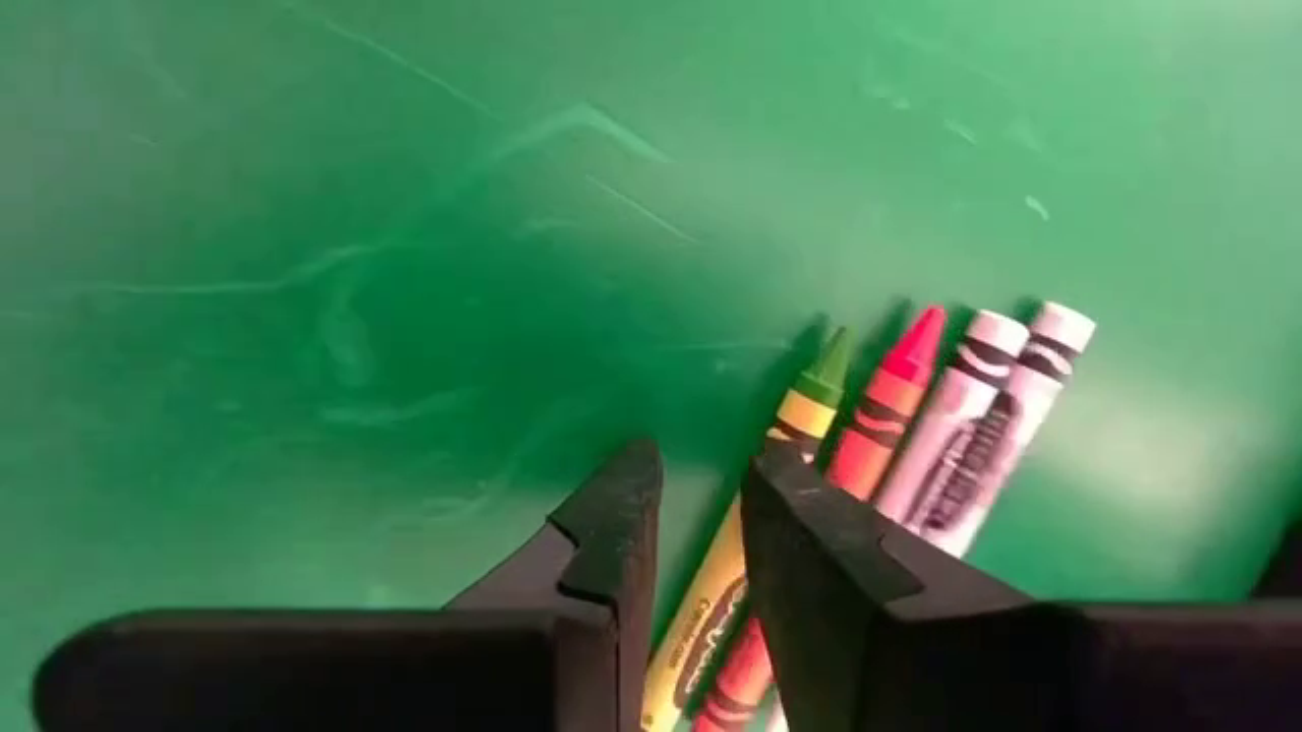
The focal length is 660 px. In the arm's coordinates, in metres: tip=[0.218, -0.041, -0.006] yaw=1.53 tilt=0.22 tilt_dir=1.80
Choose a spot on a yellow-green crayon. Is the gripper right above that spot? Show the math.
Yellow-green crayon: pixel (804, 409)
Going straight down, the gripper lands at: (700, 457)
Error right in the picture: about 0.018 m
Error up in the picture: about 0.009 m
Picture right, in the arm's axes = (cos(yaw), sin(yaw)) = (cos(1.53), sin(1.53)) = (0.041, 0.999)
Picture up, in the arm's axes = (-sin(yaw), cos(yaw)) = (-0.999, 0.041)
Move = error right * picture right + error up * picture up = 0.018 * (0.041, 0.999) + 0.009 * (-0.999, 0.041) = (-0.008, 0.018) m
Target = tip + move = (0.218, -0.041) + (-0.008, 0.018) = (0.210, -0.023) m
Length of the move = sqrt((-0.008)^2 + 0.018^2) = 0.01970 m
Lined up (within 0.02 m)? 0.01970 < 0.02, so yes
